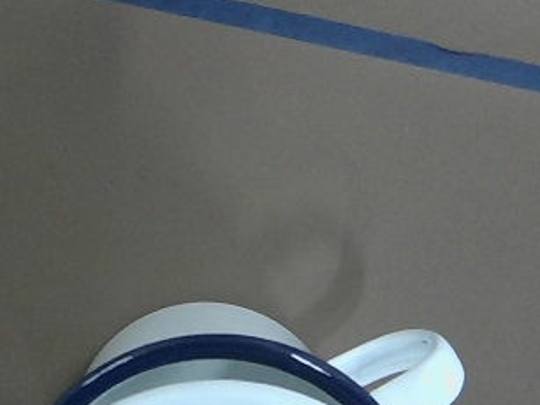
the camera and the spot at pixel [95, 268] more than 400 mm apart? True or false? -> false
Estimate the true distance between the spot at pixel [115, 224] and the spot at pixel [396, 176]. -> 105 mm
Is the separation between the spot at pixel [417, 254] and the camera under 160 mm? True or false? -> false
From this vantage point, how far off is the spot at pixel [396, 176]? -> 308 mm
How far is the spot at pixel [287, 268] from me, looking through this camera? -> 305 mm
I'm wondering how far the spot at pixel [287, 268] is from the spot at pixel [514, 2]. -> 128 mm
